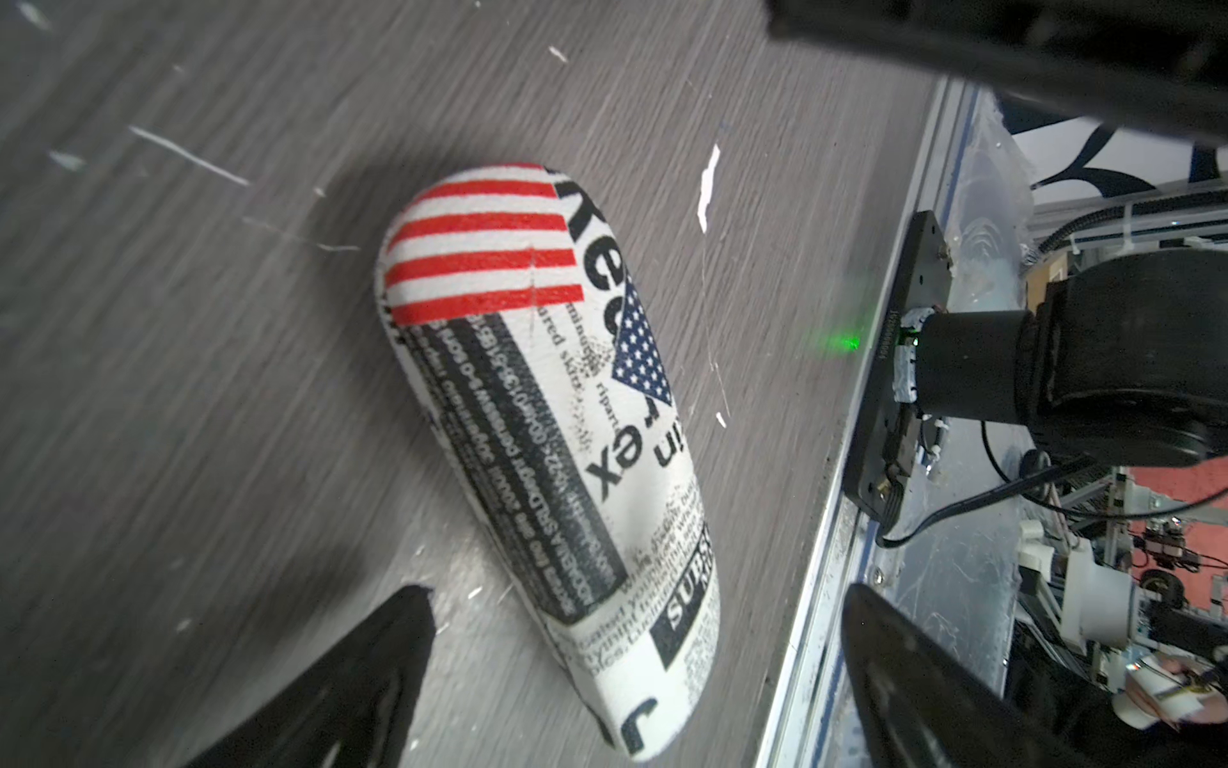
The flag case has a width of 0.056 metres.
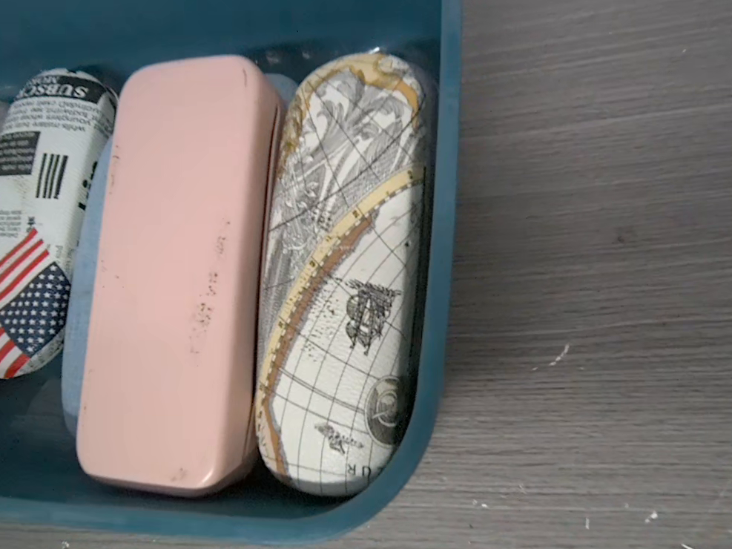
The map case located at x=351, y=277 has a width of 0.059 metres.
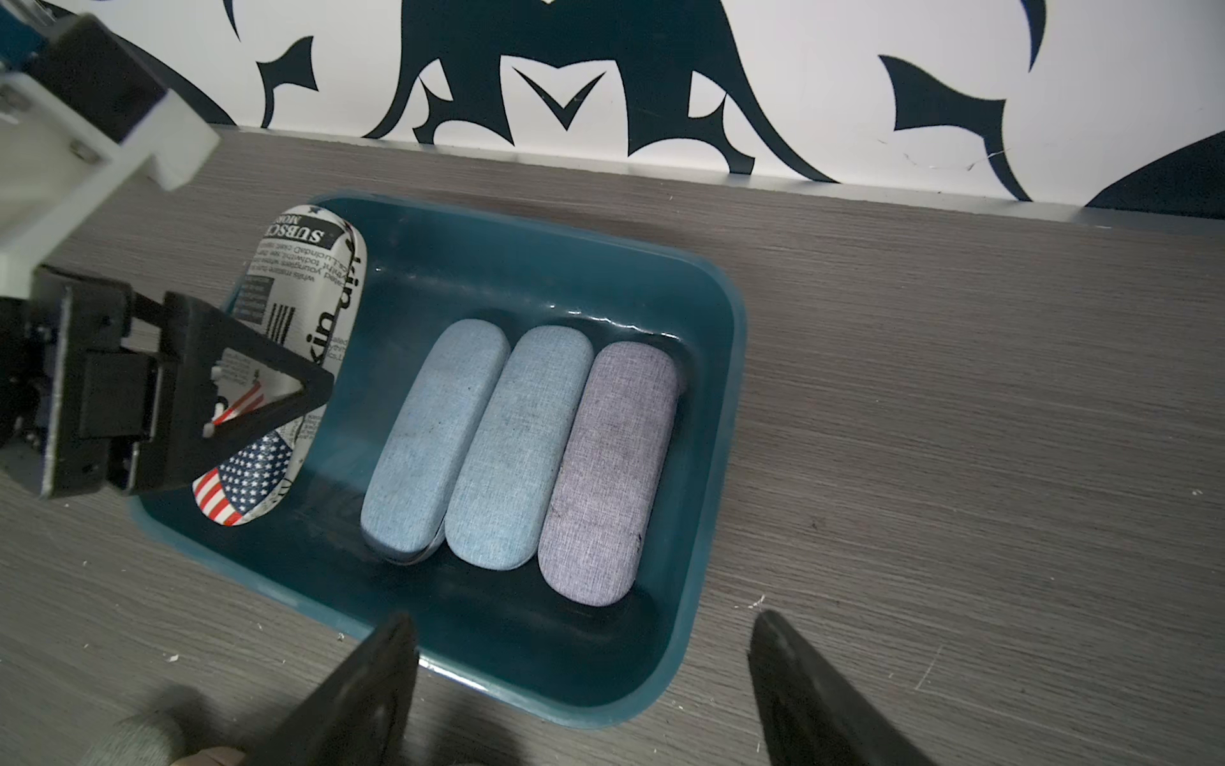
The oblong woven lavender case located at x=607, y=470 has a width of 0.058 metres.
